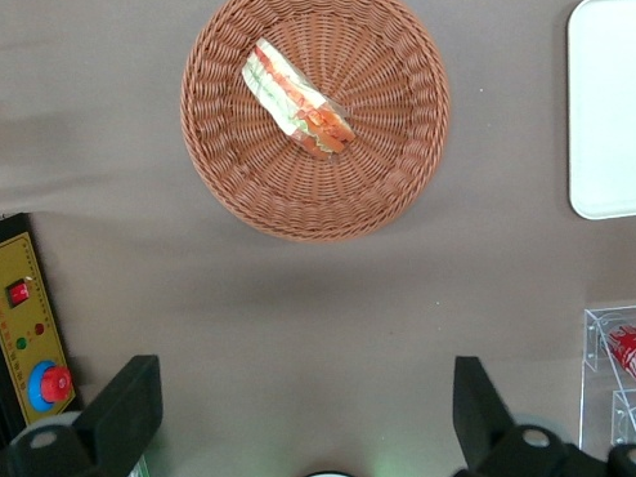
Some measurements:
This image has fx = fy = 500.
[request] Held up at the same distance, which would hide a smaller area of the wall behind it, the sandwich or the round brown wicker basket at pixel 376,177?
[reply] the sandwich
[request] Lit by the same flash from equal distance, which of the sandwich or the round brown wicker basket at pixel 376,177 would block less of the light?
[reply] the sandwich
